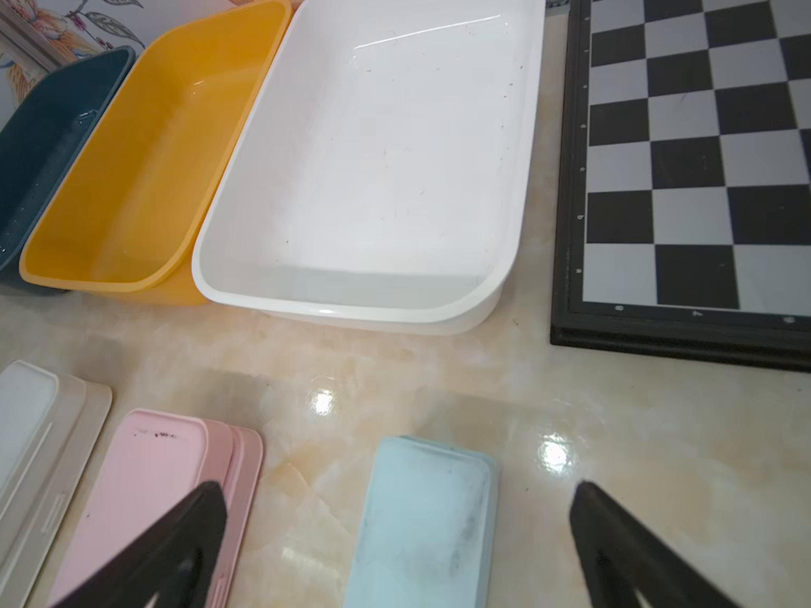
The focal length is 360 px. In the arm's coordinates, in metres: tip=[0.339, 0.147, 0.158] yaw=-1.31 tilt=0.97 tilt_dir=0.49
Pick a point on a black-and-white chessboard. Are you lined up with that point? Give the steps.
Black-and-white chessboard: pixel (737, 241)
Where the gripper would land if it went straight down: (462, 504)
Gap right in the picture ≈ 0.156 m
Gap up in the picture ≈ 0.121 m
Picture right, in the arm's axes = (cos(yaw), sin(yaw)) = (cos(-1.31), sin(-1.31)) = (0.258, -0.966)
Picture up, in the arm's axes = (-sin(yaw), cos(yaw)) = (0.966, 0.258)
Move = gap right · picture right + gap up · picture up = 0.156 · (0.258, -0.966) + 0.121 · (0.966, 0.258) = (0.157, -0.119) m
New position = tip + move = (0.339, 0.147) + (0.157, -0.119) = (0.496, 0.028) m
Length of the move = √(0.157² + (-0.119)²) = 0.197 m
Lined up (within 0.02 m)? 0.197 ≥ 0.02, so no
